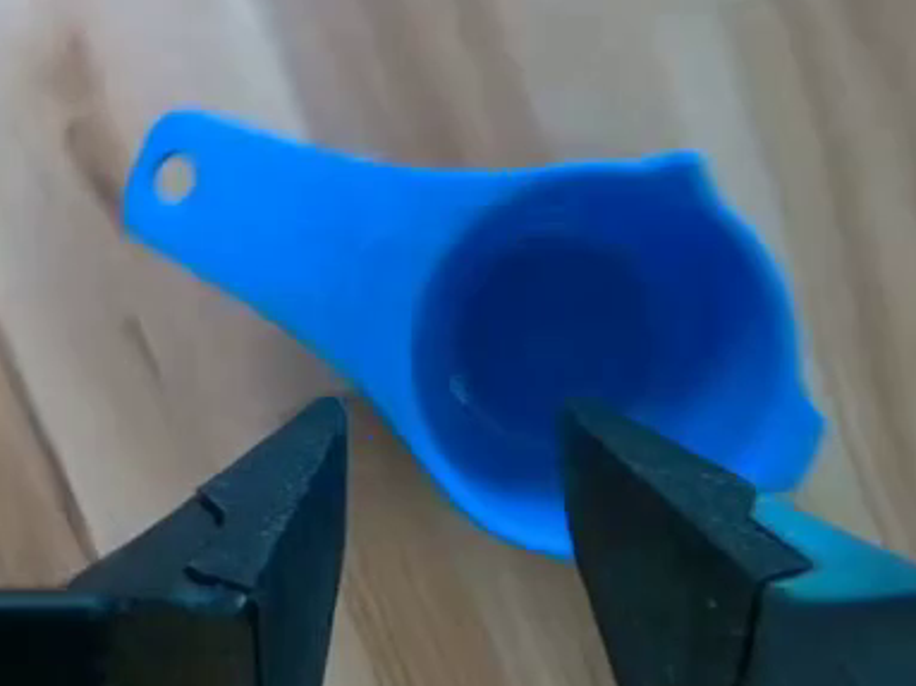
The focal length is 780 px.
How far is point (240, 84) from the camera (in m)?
0.193
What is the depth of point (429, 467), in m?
0.153
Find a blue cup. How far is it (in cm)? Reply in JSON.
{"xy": [565, 352], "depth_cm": 19.3}
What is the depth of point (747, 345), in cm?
15.7
